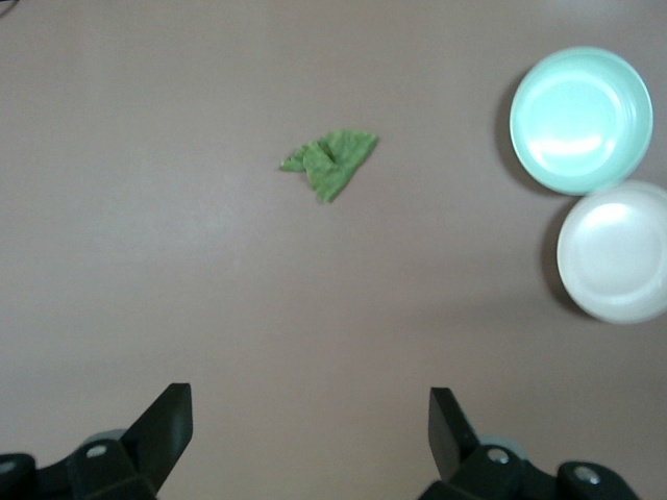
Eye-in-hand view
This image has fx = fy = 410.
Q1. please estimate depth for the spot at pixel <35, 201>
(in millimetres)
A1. approximately 610mm

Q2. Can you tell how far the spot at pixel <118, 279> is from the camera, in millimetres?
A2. approximately 615mm

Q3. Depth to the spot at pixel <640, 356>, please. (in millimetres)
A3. approximately 605mm

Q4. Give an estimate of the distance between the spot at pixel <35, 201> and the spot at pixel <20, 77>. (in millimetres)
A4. approximately 185mm

